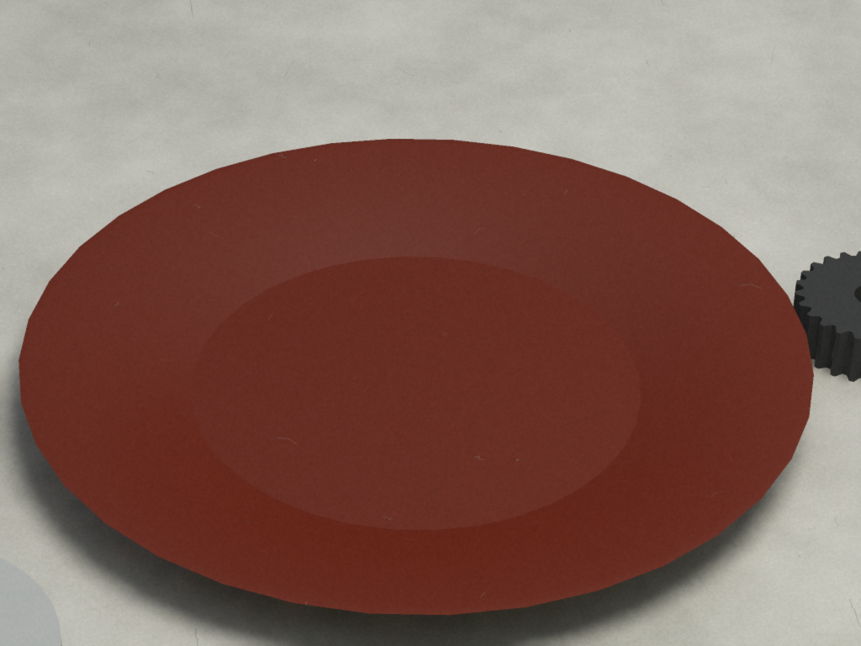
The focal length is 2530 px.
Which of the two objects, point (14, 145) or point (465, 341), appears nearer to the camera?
point (465, 341)

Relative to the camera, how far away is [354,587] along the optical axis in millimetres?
685

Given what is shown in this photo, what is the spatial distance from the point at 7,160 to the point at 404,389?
0.636 ft

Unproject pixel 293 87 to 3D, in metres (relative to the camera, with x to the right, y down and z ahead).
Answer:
(-0.050, -0.086, 0.928)

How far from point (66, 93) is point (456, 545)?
0.960 ft

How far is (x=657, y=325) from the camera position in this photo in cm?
79.8

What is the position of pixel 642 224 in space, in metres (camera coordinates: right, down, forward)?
(0.070, -0.032, 0.832)

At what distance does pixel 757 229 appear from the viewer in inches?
33.73

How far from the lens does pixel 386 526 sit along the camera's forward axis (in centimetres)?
72.3

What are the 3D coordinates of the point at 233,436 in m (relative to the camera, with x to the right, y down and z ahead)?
(-0.059, 0.034, 0.755)

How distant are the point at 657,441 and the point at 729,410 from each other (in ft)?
0.078

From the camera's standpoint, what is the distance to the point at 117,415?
0.750 meters

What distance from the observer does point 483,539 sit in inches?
28.11

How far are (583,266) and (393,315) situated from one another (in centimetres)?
6.6

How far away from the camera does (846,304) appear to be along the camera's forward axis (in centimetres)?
79.3

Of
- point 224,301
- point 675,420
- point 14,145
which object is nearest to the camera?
point 675,420

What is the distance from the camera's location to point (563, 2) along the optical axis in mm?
983

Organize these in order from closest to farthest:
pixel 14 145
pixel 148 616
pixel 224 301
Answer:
pixel 148 616
pixel 224 301
pixel 14 145

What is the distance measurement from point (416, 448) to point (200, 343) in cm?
8.5

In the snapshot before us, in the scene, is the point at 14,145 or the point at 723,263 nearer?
the point at 723,263

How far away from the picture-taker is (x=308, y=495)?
2.407 ft

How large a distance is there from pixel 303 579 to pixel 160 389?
4.19 inches

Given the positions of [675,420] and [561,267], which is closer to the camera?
[675,420]
